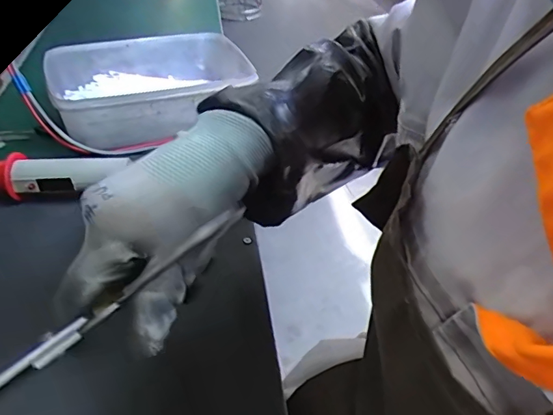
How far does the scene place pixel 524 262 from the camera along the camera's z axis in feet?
0.54

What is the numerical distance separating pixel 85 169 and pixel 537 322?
390mm

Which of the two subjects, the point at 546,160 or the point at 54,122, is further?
the point at 54,122

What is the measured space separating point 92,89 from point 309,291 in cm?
83.4

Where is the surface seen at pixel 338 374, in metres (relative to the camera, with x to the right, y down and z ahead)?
(0.045, 0.121, 0.344)

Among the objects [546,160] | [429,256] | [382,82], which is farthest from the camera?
[382,82]

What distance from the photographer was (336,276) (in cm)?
132.4

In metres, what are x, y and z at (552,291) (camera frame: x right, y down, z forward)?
(0.089, 0.027, 0.154)

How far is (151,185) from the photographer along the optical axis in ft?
0.84

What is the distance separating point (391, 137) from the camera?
0.38 metres

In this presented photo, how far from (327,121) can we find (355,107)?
2.7cm

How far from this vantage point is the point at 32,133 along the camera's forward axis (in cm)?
55.7

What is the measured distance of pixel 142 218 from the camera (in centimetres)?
24.9

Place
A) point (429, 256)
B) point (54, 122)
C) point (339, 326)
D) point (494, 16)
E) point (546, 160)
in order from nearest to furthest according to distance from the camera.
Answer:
1. point (546, 160)
2. point (429, 256)
3. point (494, 16)
4. point (54, 122)
5. point (339, 326)

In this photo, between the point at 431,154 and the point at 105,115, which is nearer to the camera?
the point at 431,154

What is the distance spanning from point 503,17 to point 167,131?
1.307 feet

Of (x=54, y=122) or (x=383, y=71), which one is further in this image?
(x=54, y=122)

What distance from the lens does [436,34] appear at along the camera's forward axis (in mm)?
253

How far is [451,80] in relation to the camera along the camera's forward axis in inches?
8.67

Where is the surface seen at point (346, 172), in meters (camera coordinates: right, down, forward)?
(0.057, -0.029, 0.390)

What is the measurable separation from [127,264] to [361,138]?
20.5 centimetres

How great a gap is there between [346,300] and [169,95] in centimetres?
97.0

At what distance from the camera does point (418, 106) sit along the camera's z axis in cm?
26.6
